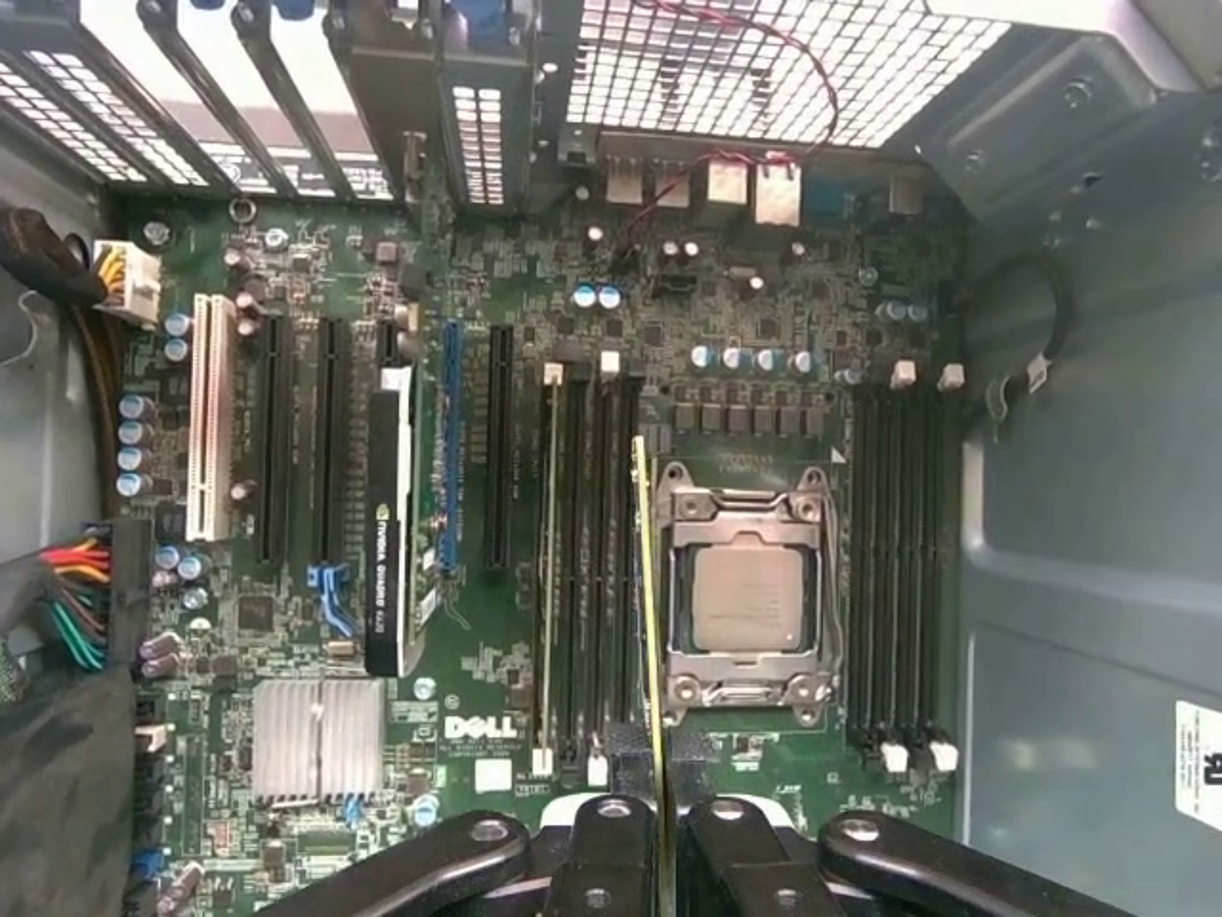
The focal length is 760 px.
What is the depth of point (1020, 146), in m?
0.22
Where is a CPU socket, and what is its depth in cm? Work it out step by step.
Pixel: (749, 554)
Endpoints: (744, 491), (756, 705)
Apparent size = sqrt((756 - 744)^2 + (705 - 491)^2) = 214 px
True size: about 8.3 cm
Distance from the camera = focal length * true size / apparent size = 760 * 8.3 / 214 = 29.5 cm
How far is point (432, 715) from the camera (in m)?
0.28
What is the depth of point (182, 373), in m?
0.27
